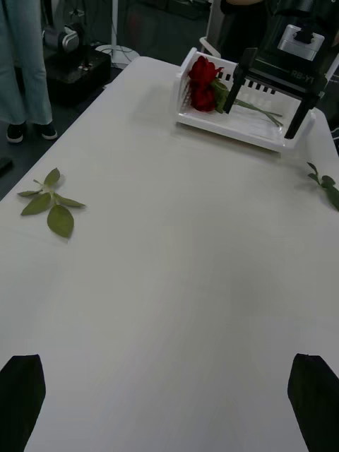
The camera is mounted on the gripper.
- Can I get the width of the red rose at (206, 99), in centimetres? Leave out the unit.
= 6.6
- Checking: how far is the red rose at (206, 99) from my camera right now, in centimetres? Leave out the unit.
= 79.0
